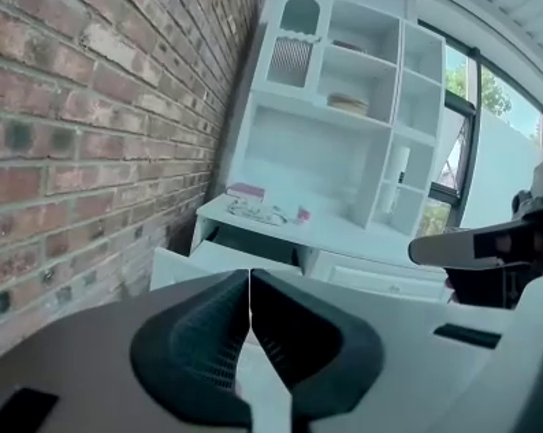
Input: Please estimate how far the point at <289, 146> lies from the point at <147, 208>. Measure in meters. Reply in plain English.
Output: They're about 0.889m apart.
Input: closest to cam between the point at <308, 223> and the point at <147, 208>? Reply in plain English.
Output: The point at <147, 208>, I think.
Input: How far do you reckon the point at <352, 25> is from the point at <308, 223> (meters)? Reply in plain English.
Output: Looks like 1.201m.
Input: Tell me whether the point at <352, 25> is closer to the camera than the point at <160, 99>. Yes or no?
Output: no
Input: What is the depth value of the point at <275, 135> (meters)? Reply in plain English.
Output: Roughly 1.156m from the viewpoint.
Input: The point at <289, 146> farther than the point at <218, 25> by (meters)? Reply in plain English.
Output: by 0.658m
